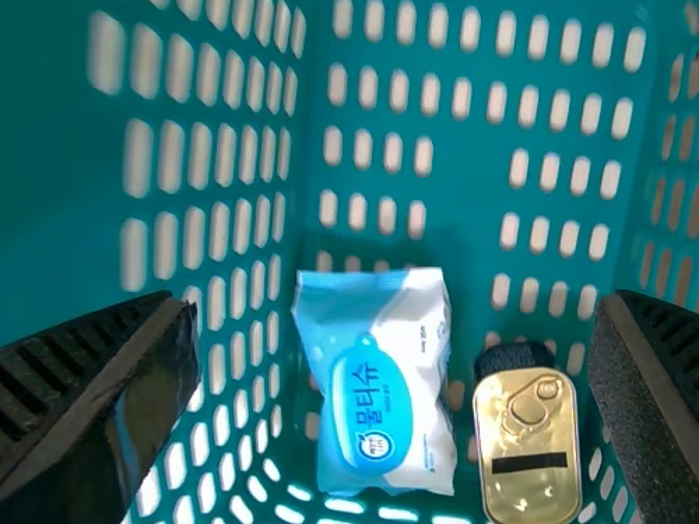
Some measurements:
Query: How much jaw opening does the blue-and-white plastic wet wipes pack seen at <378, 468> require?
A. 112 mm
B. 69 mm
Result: B.
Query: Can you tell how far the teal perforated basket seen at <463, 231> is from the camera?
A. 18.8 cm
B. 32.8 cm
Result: B.
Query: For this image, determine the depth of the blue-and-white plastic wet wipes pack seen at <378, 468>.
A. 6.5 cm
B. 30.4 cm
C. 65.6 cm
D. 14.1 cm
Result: B.
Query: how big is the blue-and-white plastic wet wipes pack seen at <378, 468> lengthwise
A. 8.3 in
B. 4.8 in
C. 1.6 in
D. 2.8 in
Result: B.
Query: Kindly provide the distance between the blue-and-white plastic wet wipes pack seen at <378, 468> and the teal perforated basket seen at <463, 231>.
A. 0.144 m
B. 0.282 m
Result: A.
